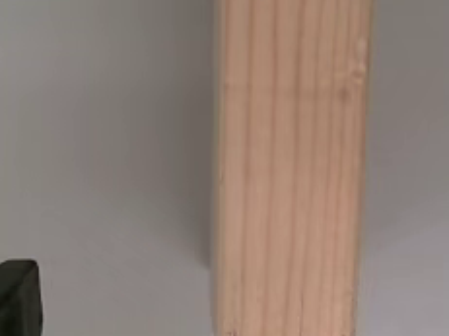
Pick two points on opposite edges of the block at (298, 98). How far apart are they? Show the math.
Physical size ~ 3.6 cm
Opposite edges: (217, 96), (366, 100)
Size in pixels = sqrt((366 - 217)**2 + (100 - 96)**2) = 149 px
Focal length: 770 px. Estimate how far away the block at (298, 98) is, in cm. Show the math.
Depth = focal length * physical size / size in pixels = 770 * 3.6 / 149 = 18.6 cm
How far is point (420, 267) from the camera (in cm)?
25.7
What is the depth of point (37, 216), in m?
0.253
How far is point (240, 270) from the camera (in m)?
0.194
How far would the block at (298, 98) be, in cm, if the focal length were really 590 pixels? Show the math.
Depth = focal length * physical size / size in pixels = 590 * 3.6 / 149 = 14.3 cm
